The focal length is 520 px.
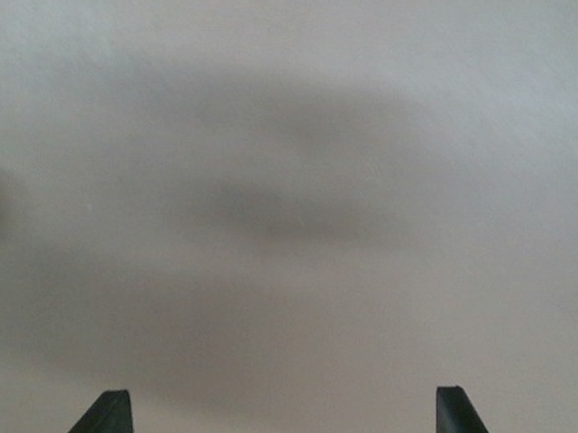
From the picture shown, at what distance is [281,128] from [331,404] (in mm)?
238

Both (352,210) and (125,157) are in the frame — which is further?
(125,157)

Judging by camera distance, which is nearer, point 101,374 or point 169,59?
point 169,59

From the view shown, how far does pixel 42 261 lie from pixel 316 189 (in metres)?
0.26

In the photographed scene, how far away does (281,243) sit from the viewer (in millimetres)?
427

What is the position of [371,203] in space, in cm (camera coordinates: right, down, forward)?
(6.5, -1.0, 40.3)

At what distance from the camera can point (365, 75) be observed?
15.11 inches

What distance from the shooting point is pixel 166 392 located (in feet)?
1.58

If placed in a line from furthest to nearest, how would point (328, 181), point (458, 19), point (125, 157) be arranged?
1. point (125, 157)
2. point (328, 181)
3. point (458, 19)

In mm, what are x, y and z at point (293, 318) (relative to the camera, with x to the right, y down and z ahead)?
(4, 86, 438)

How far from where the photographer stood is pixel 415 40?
0.37m

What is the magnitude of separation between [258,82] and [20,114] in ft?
0.70

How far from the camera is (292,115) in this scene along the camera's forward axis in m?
0.40

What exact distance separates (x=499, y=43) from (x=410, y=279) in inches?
7.47

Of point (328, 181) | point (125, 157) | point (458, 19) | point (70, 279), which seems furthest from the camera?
point (70, 279)

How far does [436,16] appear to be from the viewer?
36.4 cm

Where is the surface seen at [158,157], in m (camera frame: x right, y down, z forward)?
(-0.107, -0.049, 0.435)

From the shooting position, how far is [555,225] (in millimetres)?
376

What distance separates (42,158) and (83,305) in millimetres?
136

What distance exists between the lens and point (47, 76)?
1.448 feet

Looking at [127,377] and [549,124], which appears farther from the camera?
[127,377]

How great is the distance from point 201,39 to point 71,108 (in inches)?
5.07

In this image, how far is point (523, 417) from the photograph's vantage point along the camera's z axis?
0.41m
